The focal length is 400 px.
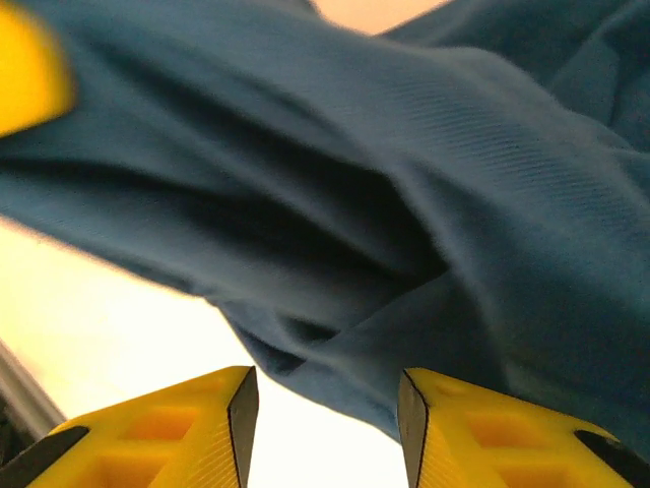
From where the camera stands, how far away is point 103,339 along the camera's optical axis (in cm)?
36.2

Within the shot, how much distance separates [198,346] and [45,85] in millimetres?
259

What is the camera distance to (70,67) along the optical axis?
2.63 inches

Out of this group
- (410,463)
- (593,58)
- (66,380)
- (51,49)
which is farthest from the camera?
(66,380)

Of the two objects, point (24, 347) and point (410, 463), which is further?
point (24, 347)

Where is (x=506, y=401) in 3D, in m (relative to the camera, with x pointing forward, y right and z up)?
(0.073, 0.034, -0.029)

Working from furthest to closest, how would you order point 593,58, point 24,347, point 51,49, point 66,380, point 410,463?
point 24,347, point 66,380, point 593,58, point 410,463, point 51,49

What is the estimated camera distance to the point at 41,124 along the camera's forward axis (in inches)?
2.79

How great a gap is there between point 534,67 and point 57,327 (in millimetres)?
464

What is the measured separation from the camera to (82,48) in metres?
0.067

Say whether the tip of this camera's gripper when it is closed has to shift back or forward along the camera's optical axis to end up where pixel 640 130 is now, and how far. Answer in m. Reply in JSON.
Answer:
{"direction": "forward", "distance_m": 0.063}

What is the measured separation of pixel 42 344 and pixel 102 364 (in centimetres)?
11.3

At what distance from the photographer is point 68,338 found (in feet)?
1.284

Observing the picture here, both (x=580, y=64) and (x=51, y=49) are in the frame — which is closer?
(x=51, y=49)

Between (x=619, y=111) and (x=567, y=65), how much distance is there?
3.0 cm

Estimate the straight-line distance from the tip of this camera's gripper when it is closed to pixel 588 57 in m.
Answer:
0.176

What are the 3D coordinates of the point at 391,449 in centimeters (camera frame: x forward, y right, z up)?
(21.0, 3.6, -10.9)

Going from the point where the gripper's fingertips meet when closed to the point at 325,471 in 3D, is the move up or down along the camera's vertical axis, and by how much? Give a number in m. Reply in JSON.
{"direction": "down", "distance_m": 0.097}

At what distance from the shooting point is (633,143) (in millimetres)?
158

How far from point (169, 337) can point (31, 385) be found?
0.706 feet

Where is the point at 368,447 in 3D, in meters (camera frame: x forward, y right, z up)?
(0.218, 0.025, -0.112)

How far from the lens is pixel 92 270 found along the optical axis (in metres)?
0.392

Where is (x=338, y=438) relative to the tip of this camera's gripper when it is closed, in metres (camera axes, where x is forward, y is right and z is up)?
(0.134, 0.008, -0.078)

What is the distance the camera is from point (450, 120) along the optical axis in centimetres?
6.5

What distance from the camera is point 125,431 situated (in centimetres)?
6.4

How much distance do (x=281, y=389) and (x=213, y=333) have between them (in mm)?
73

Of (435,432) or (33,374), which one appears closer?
(435,432)
